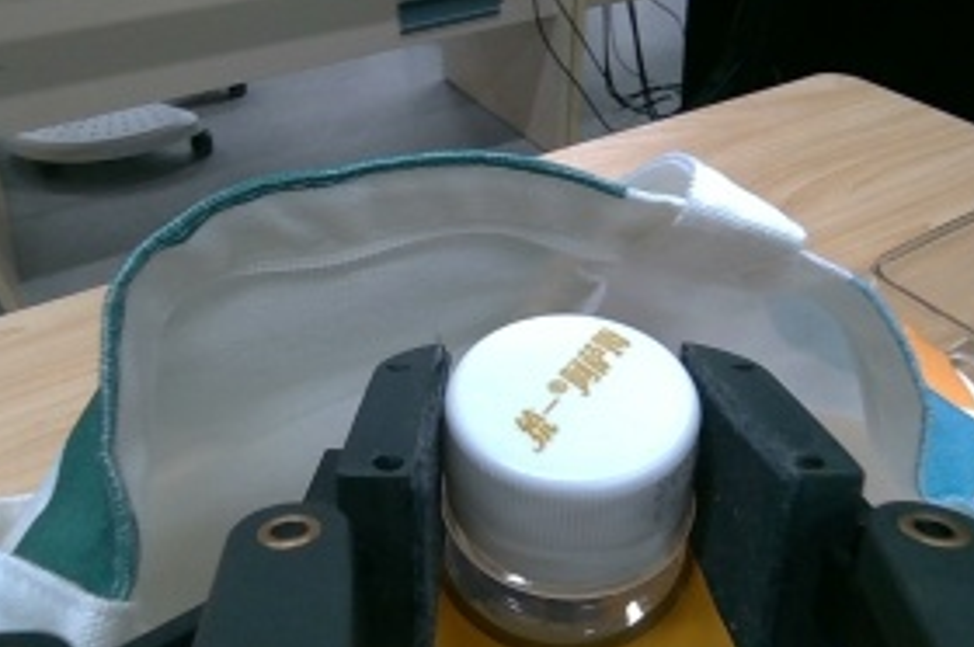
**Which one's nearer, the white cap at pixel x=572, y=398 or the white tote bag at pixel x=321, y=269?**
The white cap sits closer.

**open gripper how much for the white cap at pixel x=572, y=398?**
Roughly 2.5 centimetres.

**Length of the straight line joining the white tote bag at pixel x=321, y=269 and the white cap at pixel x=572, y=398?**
approx 7.8 centimetres

